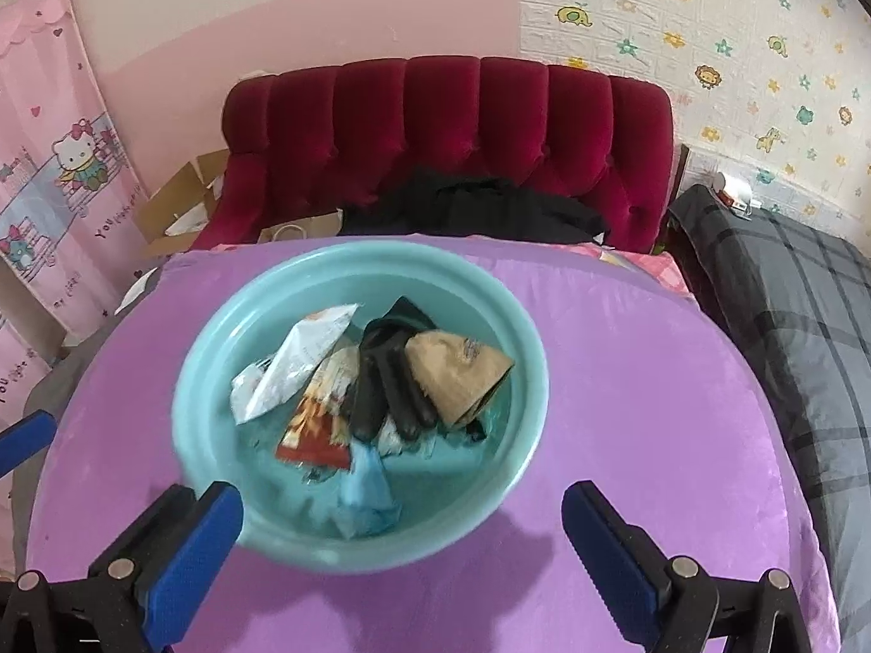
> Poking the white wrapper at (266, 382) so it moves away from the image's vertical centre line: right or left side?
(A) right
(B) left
A
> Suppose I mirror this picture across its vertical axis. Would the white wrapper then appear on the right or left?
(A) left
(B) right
B
